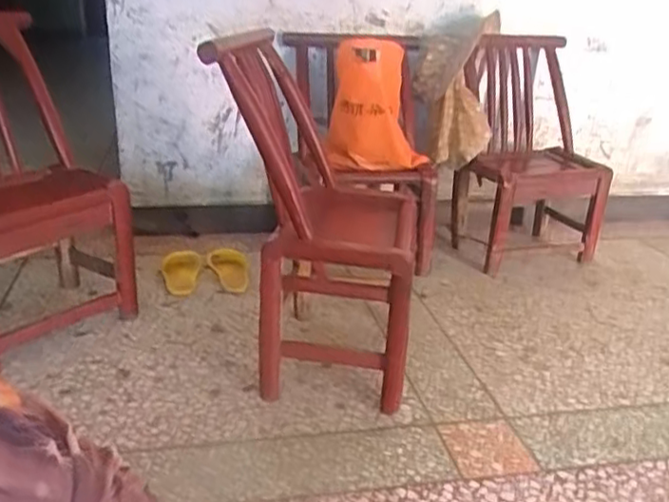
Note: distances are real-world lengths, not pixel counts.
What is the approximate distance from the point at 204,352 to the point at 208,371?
0.207ft

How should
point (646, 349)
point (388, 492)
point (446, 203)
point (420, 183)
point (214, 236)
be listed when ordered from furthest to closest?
point (446, 203), point (214, 236), point (420, 183), point (646, 349), point (388, 492)

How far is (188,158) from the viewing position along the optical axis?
1.906 m

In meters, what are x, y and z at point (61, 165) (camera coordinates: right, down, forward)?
(-0.626, -0.195, 1.482)

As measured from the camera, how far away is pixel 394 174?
1748 mm

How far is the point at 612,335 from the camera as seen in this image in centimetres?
157.3

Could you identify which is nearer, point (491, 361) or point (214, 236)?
point (491, 361)

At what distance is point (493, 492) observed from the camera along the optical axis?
1.061m

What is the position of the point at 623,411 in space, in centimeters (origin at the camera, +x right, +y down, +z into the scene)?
(57.8, 32.0, 129.6)

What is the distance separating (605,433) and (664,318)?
552mm

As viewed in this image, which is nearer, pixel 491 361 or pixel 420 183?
pixel 491 361

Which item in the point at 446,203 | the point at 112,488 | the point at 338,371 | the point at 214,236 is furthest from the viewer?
the point at 446,203

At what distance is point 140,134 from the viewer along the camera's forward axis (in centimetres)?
184.3

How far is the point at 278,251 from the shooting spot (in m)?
1.147

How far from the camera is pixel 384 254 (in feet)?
3.645

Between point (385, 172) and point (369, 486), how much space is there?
0.906 metres

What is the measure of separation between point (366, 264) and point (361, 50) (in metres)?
0.772

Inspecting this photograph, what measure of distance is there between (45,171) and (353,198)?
0.706 m

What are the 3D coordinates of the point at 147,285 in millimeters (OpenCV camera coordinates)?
(-481, 89, 1667)

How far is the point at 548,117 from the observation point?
208.8cm

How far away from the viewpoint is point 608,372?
4.646 feet

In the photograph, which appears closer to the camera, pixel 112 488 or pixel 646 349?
pixel 112 488

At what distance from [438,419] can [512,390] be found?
0.655ft
